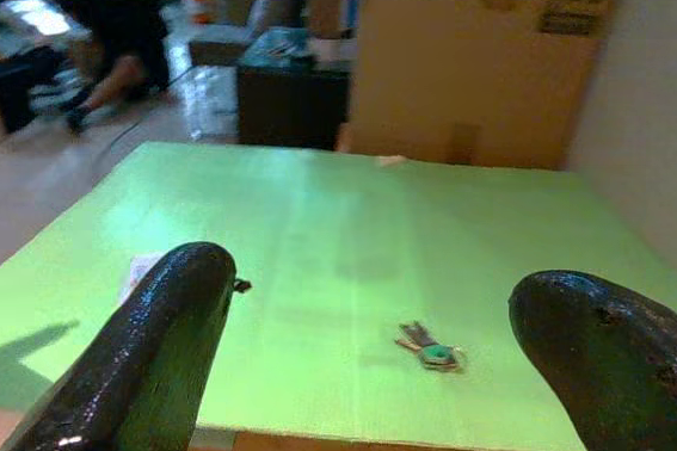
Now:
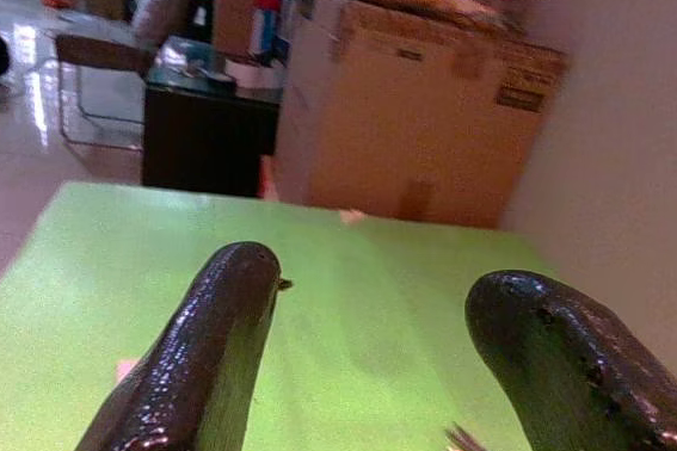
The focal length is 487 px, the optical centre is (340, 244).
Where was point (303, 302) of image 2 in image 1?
[309, 224]
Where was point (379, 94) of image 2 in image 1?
[409, 39]
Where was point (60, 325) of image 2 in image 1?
[105, 236]
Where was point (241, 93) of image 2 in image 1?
[321, 66]
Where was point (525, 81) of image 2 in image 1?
[573, 3]
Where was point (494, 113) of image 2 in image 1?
[538, 44]
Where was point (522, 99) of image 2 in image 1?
[570, 24]
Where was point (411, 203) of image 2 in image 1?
[457, 145]
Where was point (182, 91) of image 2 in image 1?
[265, 70]
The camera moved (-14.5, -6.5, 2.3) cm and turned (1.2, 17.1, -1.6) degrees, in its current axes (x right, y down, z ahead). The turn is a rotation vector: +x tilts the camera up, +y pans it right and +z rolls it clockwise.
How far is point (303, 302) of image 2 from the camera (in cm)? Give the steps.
Match in image 1: (309, 224)
Lens distortion: small
With the camera's turn undone = (309, 224) rotated by (-1.2, -17.1, 1.6) degrees = (156, 230)
Parallax in x = 156 − 303 = -147 px
Pixels from centre = 156 − 340 = -184 px
Depth = (focal length × move right − pixels from centre × move ahead) ÷ parallax = (487 × (-14.5) − (-184) × 2.3) ÷ (-147) = (-7061.5 − (-423.2)) ÷ (-147) = -6638.3 ÷ (-147) = 45.2 cm
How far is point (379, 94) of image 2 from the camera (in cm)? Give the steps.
Match in image 1: (409, 39)
Lens distortion: small
With the camera's turn undone = (409, 39) rotated by (-1.2, -17.1, 1.6) degrees = (268, 51)
Parallax in x = 268 − 379 = -111 px
Pixels from centre = 268 − 340 = -72 px
Depth = (focal length × move right − pixels from centre × move ahead) ÷ parallax = (487 × (-14.5) − (-72) × 2.3) ÷ (-111) = (-7061.5 − (-165.6)) ÷ (-111) = -6895.9 ÷ (-111) = 62.1 cm
